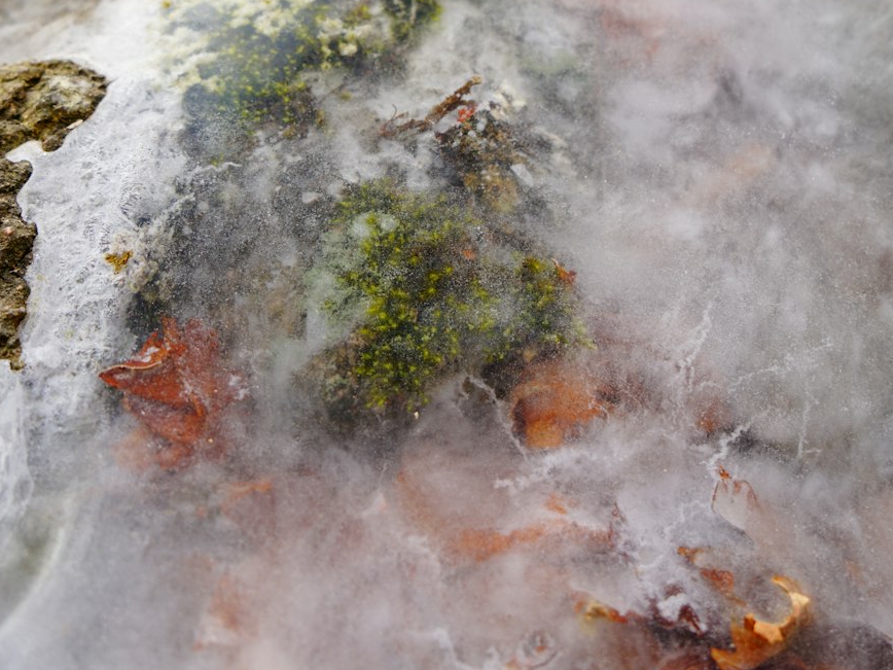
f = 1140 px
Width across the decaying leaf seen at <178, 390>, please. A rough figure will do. It measures about 0.04 metres.
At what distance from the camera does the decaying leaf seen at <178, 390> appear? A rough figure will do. Estimated at 0.35 metres.
